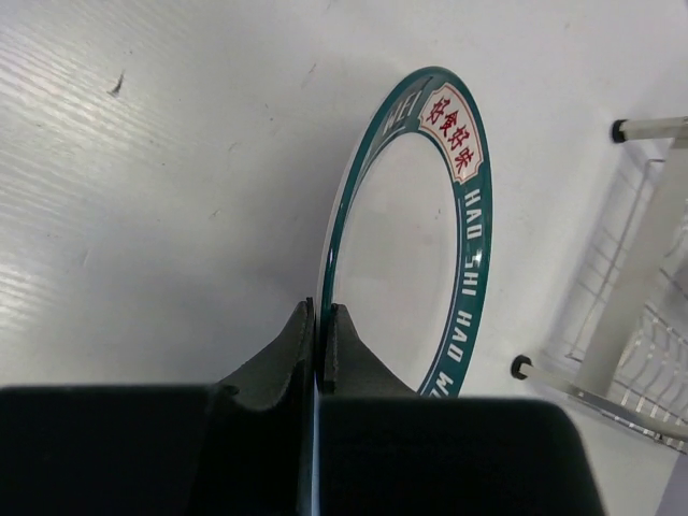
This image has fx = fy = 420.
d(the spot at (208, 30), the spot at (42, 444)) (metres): 0.241
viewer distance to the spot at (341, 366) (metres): 0.088
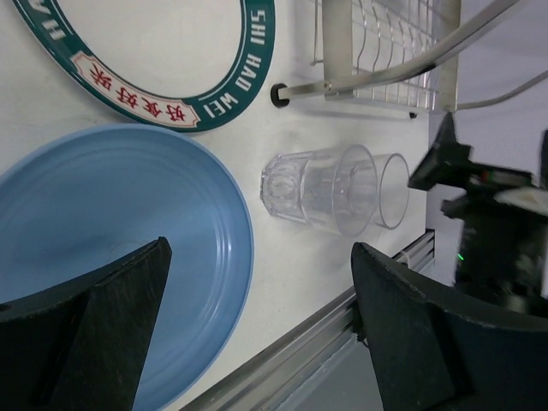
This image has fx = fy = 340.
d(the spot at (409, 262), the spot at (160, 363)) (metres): 0.557
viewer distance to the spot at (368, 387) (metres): 0.571
